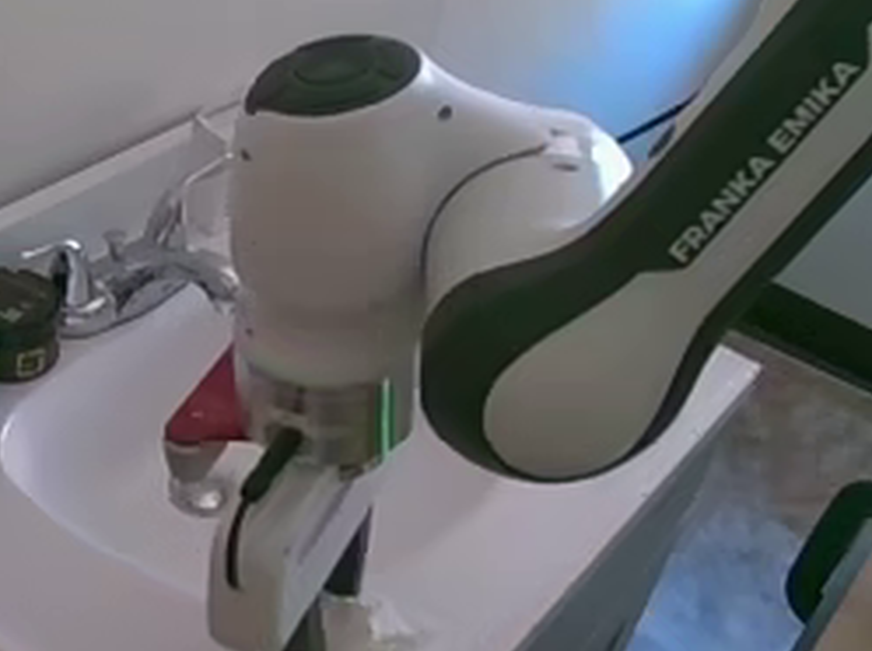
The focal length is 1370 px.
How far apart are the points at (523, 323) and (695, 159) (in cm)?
7.8
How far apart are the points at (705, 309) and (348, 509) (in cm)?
24.2
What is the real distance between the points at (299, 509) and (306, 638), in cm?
13.0
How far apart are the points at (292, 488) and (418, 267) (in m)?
0.115
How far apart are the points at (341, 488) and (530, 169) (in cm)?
19.0
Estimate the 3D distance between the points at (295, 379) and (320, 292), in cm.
4.9
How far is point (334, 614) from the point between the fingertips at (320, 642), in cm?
2.0
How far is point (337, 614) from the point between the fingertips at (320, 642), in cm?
2.0
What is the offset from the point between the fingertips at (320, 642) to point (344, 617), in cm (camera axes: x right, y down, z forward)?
1.4, -1.3, 0.8
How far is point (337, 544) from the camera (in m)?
0.685
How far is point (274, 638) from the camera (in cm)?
63.4
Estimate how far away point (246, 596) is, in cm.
62.2
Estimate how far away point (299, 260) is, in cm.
55.8
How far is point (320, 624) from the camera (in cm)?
72.6
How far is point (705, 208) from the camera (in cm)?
46.0
